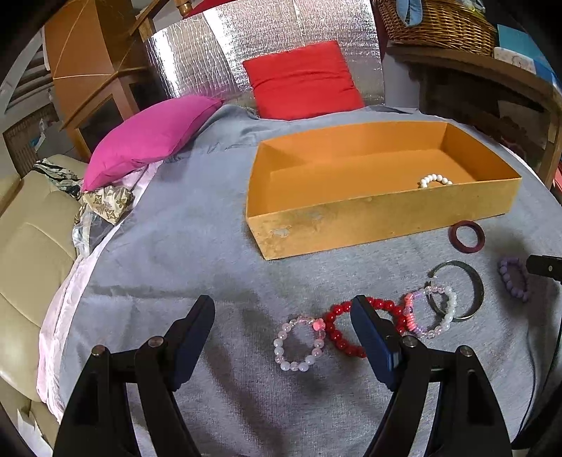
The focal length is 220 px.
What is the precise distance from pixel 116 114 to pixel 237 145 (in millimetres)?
651

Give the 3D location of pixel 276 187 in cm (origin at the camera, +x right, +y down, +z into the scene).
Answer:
(-0.7, -8.5, 33.1)

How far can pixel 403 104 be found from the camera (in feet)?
2.66

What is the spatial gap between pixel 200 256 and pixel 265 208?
0.349 ft

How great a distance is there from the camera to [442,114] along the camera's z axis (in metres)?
0.71

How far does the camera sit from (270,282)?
21.6cm

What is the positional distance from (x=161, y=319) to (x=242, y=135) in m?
0.47

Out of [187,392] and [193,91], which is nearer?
[187,392]

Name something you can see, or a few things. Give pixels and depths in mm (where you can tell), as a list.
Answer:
- red bead bracelet (351, 350)
- grey cloth (176, 229): 325 mm
- maroon ring (466, 236)
- white bead bracelet (437, 178)
- orange box (369, 218): 191 mm
- silver bangle (469, 292)

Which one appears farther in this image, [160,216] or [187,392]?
[160,216]

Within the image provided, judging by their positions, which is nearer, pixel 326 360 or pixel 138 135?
pixel 326 360

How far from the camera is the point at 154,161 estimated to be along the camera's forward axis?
384mm

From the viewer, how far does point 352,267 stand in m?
0.20

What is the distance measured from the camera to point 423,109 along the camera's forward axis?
0.79 metres

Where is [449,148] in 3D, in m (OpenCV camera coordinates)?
(0.324, -0.179, 0.290)

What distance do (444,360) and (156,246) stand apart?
36.8 centimetres

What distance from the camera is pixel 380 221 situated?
194 mm

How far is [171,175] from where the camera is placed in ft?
1.56
